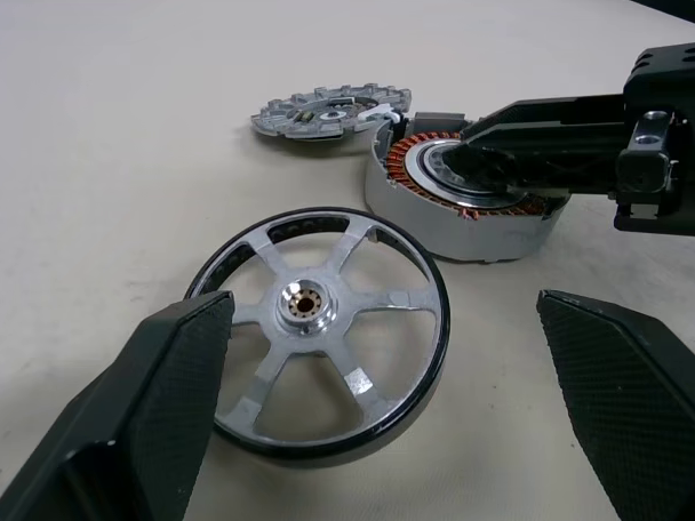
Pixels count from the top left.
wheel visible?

Yes.

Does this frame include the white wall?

No.

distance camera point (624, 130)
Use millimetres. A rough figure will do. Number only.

150

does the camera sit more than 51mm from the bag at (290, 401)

No bag in view.

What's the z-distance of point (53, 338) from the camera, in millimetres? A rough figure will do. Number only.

143

